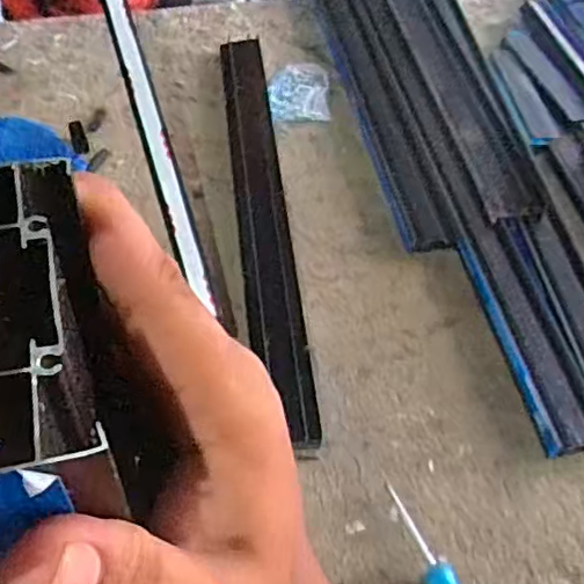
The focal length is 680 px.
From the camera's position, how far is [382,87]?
3.712 feet

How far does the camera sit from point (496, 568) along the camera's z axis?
2.149 feet

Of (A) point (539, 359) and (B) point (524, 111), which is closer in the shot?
(A) point (539, 359)

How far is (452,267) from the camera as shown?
0.895 metres

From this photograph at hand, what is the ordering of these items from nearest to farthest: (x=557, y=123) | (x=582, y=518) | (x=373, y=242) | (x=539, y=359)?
(x=582, y=518), (x=539, y=359), (x=373, y=242), (x=557, y=123)

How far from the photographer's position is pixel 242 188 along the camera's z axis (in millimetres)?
965

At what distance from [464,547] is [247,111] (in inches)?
27.21

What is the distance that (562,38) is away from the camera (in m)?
1.185

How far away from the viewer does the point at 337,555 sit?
0.659 meters

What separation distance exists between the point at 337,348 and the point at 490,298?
20.2 cm

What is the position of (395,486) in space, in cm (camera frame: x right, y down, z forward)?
(11.0, 20.7, 70.6)

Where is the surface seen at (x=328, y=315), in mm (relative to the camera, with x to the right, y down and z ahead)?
(46, 30, 849)

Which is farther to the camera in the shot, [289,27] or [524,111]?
[289,27]

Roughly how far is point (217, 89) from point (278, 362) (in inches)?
21.90

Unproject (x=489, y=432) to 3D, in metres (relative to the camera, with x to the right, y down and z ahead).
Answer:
(0.221, 0.158, 0.746)

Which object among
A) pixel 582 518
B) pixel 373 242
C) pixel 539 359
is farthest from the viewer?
pixel 373 242

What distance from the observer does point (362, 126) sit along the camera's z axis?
3.518ft

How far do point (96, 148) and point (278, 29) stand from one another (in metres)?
0.421

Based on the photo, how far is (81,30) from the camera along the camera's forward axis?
123.7 centimetres

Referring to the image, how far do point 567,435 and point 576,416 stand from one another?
0.024m

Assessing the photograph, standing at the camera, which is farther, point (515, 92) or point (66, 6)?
point (66, 6)

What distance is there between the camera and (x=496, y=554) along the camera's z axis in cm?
66.2
